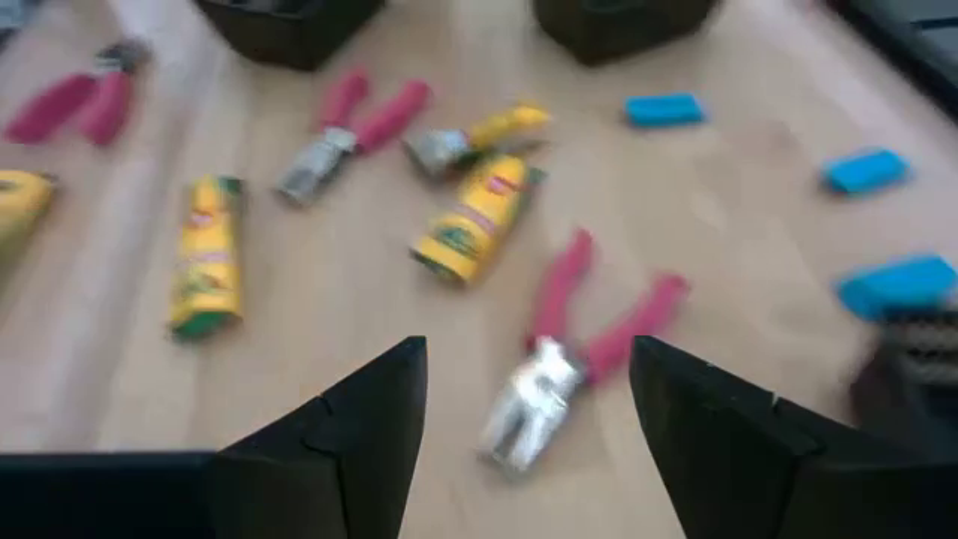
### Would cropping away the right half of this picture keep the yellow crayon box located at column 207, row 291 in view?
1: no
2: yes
2

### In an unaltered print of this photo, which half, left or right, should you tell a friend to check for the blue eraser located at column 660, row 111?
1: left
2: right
2

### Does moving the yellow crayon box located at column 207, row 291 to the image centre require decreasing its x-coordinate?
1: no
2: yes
1

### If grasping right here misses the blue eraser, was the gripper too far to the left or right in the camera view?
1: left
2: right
1

